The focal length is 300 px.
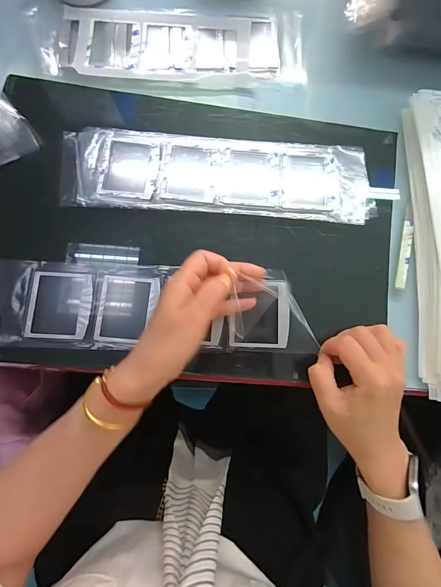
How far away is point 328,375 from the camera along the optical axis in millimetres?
275

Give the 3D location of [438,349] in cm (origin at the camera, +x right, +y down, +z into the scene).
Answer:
(22.1, 5.4, 29.3)

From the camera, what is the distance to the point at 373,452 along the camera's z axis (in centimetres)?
27.0

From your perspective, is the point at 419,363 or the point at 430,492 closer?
the point at 419,363

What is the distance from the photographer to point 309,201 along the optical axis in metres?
0.314

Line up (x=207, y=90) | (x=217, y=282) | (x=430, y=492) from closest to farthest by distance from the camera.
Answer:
1. (x=217, y=282)
2. (x=207, y=90)
3. (x=430, y=492)

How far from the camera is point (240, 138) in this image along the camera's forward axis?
0.329m

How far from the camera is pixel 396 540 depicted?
303 millimetres

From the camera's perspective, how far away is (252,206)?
316 millimetres

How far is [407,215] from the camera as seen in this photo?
12.46 inches

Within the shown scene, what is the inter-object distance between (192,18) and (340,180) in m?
0.273

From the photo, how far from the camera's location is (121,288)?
1.075 ft

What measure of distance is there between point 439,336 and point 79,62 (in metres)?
0.499

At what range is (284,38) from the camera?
329 mm

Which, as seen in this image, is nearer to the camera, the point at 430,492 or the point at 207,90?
the point at 207,90

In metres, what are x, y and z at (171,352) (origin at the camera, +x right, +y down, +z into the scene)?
(-0.036, 0.043, 0.239)

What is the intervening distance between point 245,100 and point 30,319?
1.112ft

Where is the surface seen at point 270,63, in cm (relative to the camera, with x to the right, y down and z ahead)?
(6.1, -28.0, 32.9)

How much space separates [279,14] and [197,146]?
0.209m

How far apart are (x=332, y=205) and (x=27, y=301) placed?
335 millimetres

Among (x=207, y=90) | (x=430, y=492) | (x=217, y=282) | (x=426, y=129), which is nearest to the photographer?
(x=217, y=282)

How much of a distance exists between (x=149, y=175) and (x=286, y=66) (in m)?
0.215
